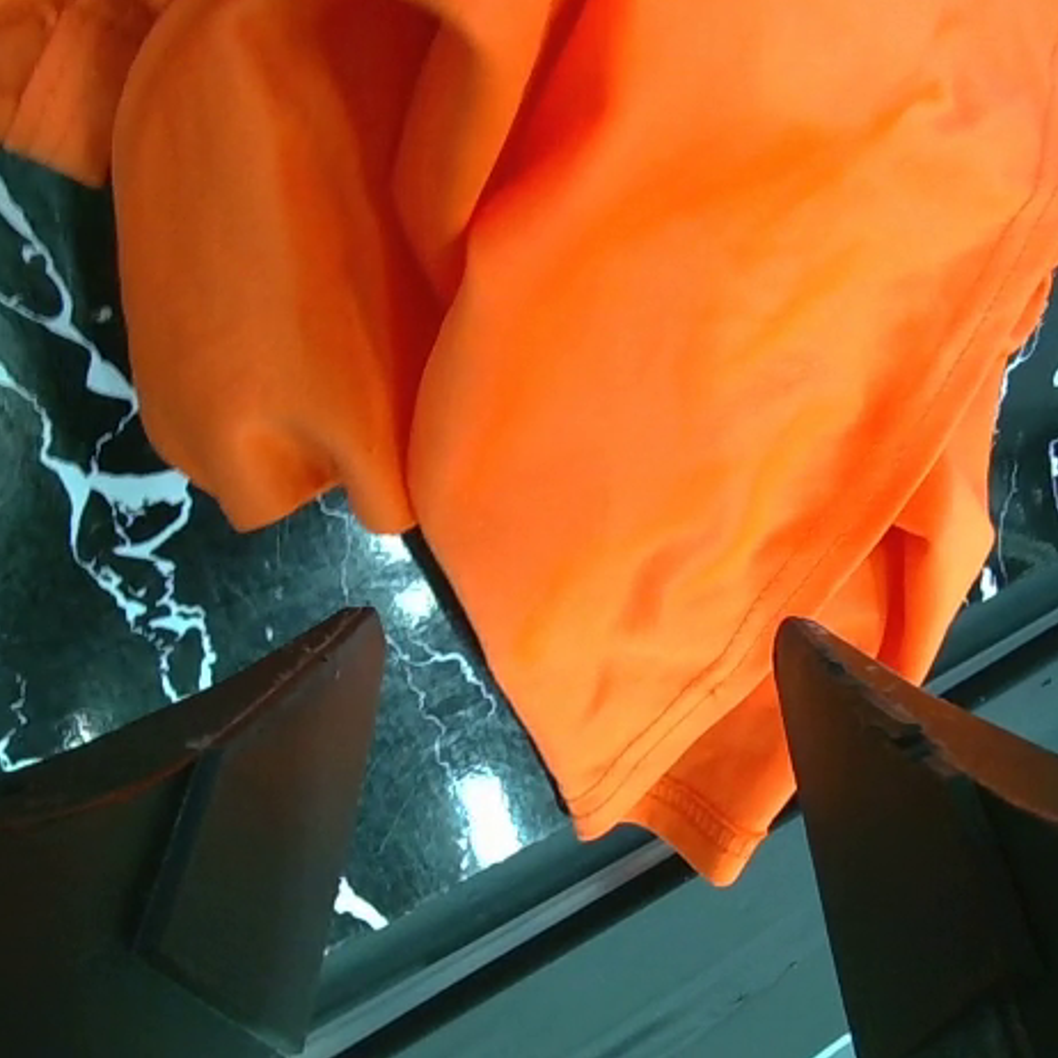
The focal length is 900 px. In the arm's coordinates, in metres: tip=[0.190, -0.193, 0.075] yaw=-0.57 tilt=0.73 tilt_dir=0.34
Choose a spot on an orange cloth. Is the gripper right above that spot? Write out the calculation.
Orange cloth: pixel (635, 273)
Going straight down, the gripper lands at: (495, 572)
Gap right in the picture ≈ 0.017 m
Gap up in the picture ≈ 0.058 m
Picture right, in the arm's axes = (cos(yaw), sin(yaw)) = (cos(-0.57), sin(-0.57)) = (0.842, -0.540)
Picture up, in the arm's axes = (-sin(yaw), cos(yaw)) = (0.540, 0.842)
Move = gap right × picture right + gap up × picture up = 0.017 × (0.842, -0.540) + 0.058 × (0.540, 0.842) = (0.046, 0.040) m
New position = tip + move = (0.190, -0.193) + (0.046, 0.040) = (0.236, -0.153) m
Distance to move = √(0.046² + 0.040²) = 0.061 m
Lined up (within 0.02 m)? 0.061 ≥ 0.02, so no
